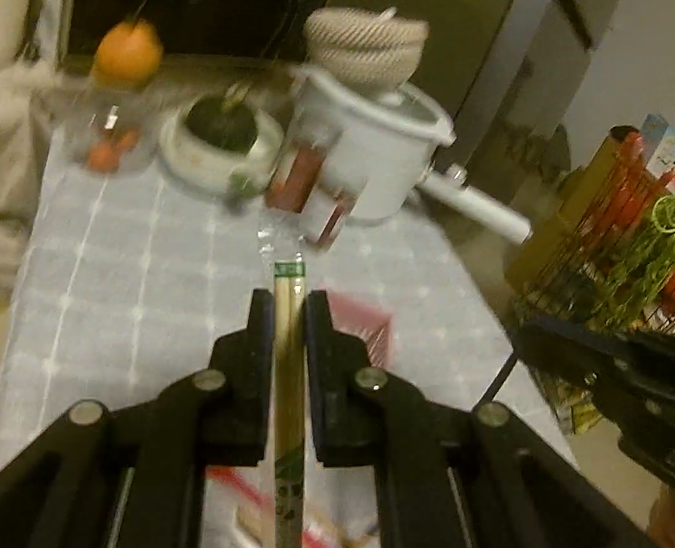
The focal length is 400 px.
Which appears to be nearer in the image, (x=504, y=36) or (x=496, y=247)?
(x=504, y=36)

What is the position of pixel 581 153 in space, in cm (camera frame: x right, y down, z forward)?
(176.2, -75.6, 234.6)

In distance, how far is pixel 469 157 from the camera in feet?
2.30

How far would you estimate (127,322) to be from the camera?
1.073ft

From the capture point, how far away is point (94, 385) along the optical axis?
275mm

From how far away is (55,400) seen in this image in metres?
0.25

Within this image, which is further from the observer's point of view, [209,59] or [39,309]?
[209,59]

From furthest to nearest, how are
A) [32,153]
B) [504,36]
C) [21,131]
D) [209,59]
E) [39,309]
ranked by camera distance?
[504,36] → [209,59] → [32,153] → [21,131] → [39,309]

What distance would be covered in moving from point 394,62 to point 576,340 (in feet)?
1.41

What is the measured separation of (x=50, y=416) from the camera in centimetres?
23.7

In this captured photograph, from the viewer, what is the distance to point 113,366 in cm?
29.5

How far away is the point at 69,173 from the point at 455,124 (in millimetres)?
655

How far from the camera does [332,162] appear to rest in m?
0.45

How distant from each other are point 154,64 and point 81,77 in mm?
159

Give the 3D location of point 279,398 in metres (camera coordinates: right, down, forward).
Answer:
(-0.016, 0.037, 0.111)

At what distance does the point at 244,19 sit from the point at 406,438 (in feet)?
2.03

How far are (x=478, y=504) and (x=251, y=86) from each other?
0.74 metres

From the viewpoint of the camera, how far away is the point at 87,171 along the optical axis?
41.9 centimetres

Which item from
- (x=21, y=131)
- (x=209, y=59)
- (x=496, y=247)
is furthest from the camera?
(x=496, y=247)

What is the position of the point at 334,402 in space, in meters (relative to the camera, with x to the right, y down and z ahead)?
(0.000, 0.027, 0.080)

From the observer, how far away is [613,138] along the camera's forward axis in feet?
3.13

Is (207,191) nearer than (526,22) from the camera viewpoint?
Yes

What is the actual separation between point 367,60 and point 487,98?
303 mm
